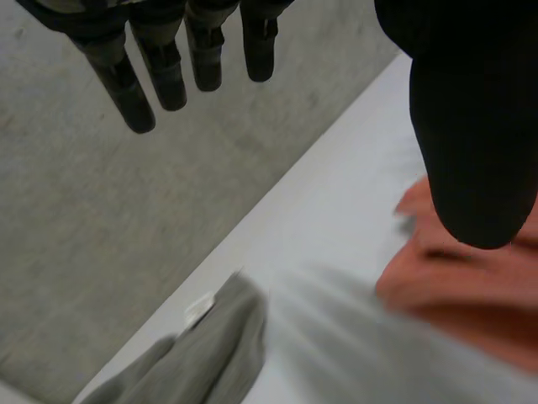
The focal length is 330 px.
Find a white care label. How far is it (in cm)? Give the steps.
Pixel: (198, 309)
Endpoints: (185, 322), (213, 294)
Apparent span = √((213 - 185)² + (322 - 294)²) = 40 px
Actual span ≈ 4.9 cm
Distance from the camera = focal length × actual span / apparent span = 330 × 4.9 / 40 = 40.4 cm
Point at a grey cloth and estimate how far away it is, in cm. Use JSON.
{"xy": [210, 365], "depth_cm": 29.4}
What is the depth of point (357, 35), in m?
0.756
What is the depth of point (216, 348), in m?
0.310
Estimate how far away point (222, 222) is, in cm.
67.2
